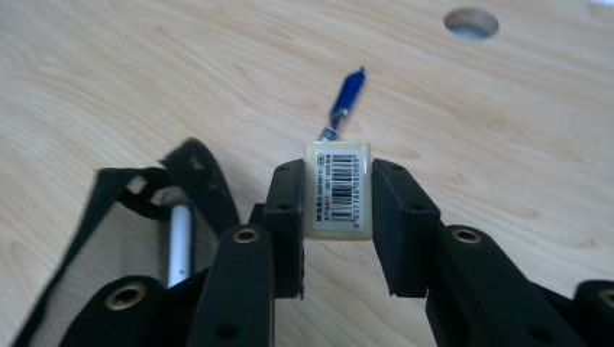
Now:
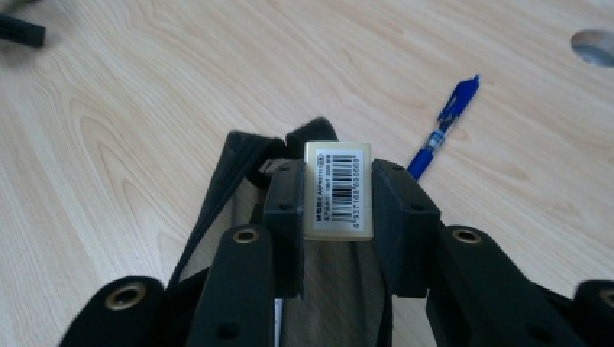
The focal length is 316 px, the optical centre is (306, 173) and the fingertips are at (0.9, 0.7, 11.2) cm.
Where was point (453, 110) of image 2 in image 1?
[341, 104]
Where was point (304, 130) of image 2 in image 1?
[176, 156]
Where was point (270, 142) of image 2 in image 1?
[143, 173]
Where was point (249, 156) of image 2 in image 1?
[116, 191]
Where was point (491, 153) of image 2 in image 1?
[384, 139]
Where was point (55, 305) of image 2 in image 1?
out of view
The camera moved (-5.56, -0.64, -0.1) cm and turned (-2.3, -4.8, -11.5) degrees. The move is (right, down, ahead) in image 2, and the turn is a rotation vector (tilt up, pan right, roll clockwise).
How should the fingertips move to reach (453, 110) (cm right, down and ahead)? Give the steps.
In image 1: (341, 104)
Lens distortion: small
With the camera's turn undone = (341, 104) rotated by (2.3, 4.8, 11.5) degrees = (383, 101)
Shift in x = 383 - 453 = -70 px
Pixels from centre = 383 - 306 = 77 px
Depth = (focal length * move right - pixels from centre * move ahead) / shift = (316 * (-5.56) - 77 * (-0.1)) / (-70) = (-1756.96 - (-7.7)) / (-70) = -1749.26 / (-70) = 25.0 cm
Right of the camera ≈ 11.8 cm
Down from the camera ≈ -5.0 cm
From the fingertips = (right, down, depth) - fingertips = (11.8, -5.0, 25.0) - (0.9, 0.7, 11.2) = (10.9, -5.7, 13.8) cm
Between the fingers? no
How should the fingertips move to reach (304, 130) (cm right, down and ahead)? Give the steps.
In image 1: (176, 156)
Lens distortion: small
With the camera's turn undone = (176, 156) rotated by (2.3, 4.8, 11.5) degrees = (212, 122)
Shift in x = 212 - 304 = -92 px
Pixels from centre = 212 - 306 = -94 px
Depth = (focal length * move right - pixels from centre * move ahead) / shift = (316 * (-5.56) - (-94) * (-0.1)) / (-92) = (-1756.96 - 9.4) / (-92) = -1766.36 / (-92) = 19.2 cm
Right of the camera = (x - centre x) * depth / focal length = (304 - 306) * 19.2 / 316 = -0.1 cm
Down from the camera = (y - centre y) * depth / focal length = (130 - 173) * 19.2 / 316 = -2.6 cm
From the fingertips = (right, down, depth) - fingertips = (-0.1, -2.6, 19.2) - (0.9, 0.7, 11.2) = (-1.0, -3.3, 8.0) cm
Between the fingers? no
